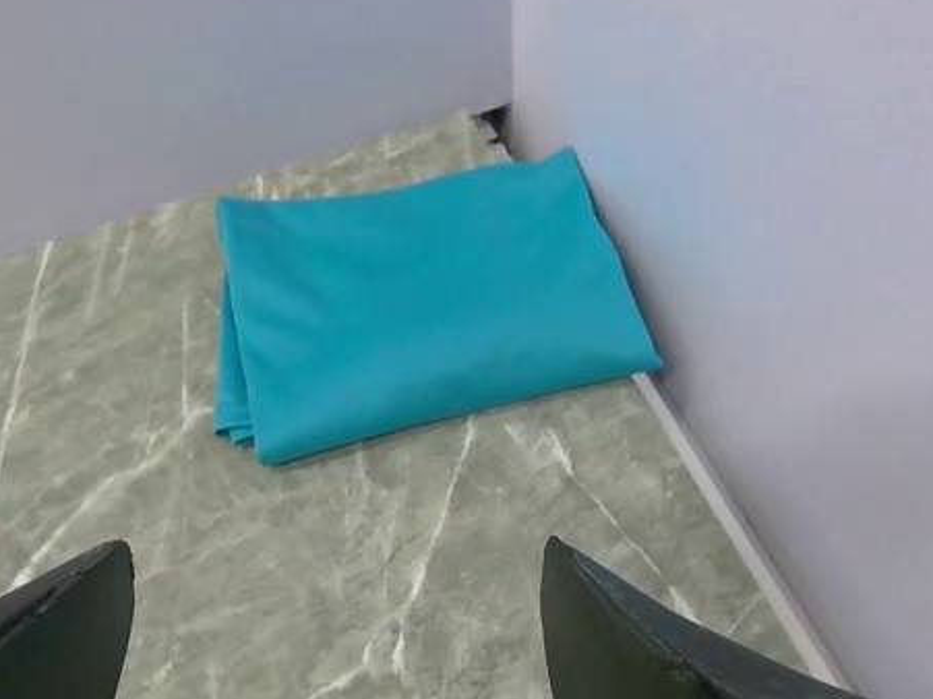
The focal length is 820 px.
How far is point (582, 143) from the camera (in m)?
0.517
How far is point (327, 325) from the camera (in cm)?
48.1
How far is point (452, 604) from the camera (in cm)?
41.6
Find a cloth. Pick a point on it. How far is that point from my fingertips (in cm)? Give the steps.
Where the fingertips would meet: pixel (332, 564), depth: about 14.9 cm
Cloth: pixel (458, 292), depth: about 48.3 cm
Ahead = object depth - fingertip depth = 48.3 - 14.9 = 33.4 cm
Right of the fingertips: about 6.2 cm
Down from the fingertips: about -12.0 cm
Total distance = sqrt(ahead^2 + right^2 + down^2) = sqrt(33.4^2 + 6.2^2 + (-12.0)^2) = 36.0 cm
